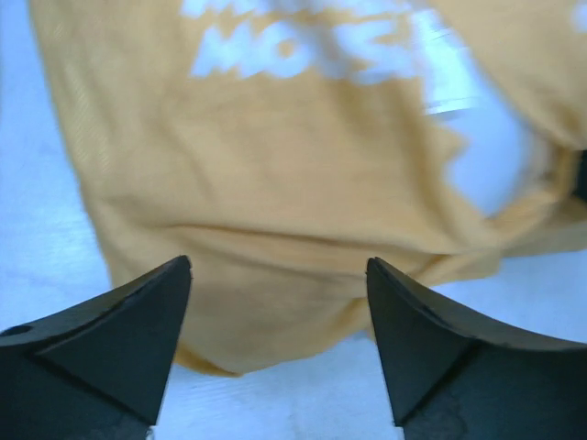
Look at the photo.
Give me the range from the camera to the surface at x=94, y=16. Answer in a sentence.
From the lens, the surface at x=94, y=16 is about 0.19 meters away.

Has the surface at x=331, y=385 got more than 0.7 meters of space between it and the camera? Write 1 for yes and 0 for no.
0

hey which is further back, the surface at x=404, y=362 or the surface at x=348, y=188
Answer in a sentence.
Of the surface at x=404, y=362 and the surface at x=348, y=188, the more remote from the camera is the surface at x=348, y=188.

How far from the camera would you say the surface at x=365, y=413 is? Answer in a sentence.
Measured from the camera, the surface at x=365, y=413 is 0.33 meters away.

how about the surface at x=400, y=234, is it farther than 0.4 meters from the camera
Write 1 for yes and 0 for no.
0

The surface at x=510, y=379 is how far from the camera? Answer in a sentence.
In camera coordinates, the surface at x=510, y=379 has a depth of 0.05 meters.

